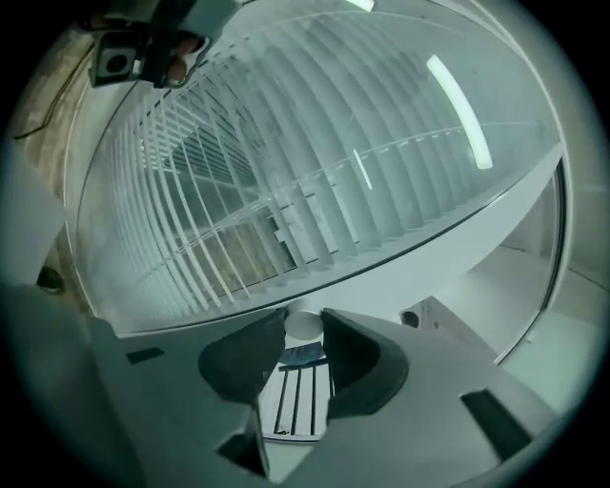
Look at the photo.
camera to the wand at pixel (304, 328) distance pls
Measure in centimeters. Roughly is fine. I'd say 11 cm.
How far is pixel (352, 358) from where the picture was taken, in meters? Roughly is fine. The camera is 0.07 m from pixel (352, 358).
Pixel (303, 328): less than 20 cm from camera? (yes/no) yes
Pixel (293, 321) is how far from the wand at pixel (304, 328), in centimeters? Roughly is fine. Close to 1 cm.
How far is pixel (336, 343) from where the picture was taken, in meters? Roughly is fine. It's about 0.09 m away.
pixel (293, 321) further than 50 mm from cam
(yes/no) yes
